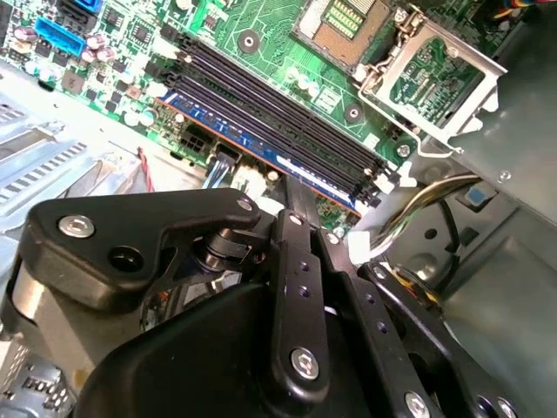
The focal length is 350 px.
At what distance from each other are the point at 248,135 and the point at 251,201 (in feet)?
0.296

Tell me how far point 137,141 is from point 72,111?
0.042 metres

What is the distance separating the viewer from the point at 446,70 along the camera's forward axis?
20.4 centimetres

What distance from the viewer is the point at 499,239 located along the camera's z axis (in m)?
0.269

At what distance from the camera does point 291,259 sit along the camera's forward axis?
0.311 feet

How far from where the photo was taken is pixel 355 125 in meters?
0.217

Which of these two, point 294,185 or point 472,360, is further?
point 294,185

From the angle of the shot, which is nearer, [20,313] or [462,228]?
[20,313]

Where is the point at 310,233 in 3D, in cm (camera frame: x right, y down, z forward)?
(1.3, 1.0, 13.3)

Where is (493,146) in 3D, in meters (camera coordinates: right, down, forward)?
(0.114, -0.032, 0.180)

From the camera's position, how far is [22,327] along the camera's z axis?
0.231ft

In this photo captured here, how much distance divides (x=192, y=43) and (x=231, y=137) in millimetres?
54

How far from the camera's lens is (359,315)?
0.281 feet

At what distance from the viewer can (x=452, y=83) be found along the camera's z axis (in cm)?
20.8

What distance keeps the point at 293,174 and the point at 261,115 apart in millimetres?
42

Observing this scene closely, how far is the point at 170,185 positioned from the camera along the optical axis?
24.1 cm

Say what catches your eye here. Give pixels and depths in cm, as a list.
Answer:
- open processor socket [348,26]: 19.0 cm

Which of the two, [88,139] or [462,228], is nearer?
[88,139]
